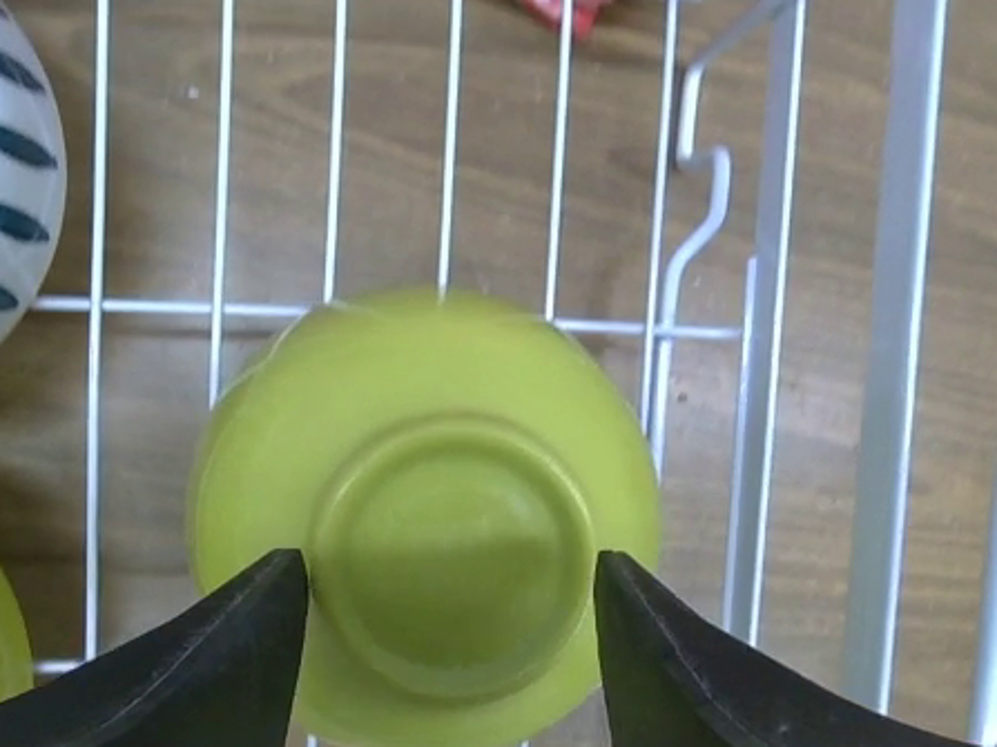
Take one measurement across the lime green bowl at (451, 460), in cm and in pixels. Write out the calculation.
Real size ≈ 7.4 cm
Edge pixels: (315, 605), (612, 383)
Apparent size = √((612 − 315)² + (605 − 383)²) = 371 px
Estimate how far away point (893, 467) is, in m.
0.166
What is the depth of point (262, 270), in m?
0.246
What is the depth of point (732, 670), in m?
0.093
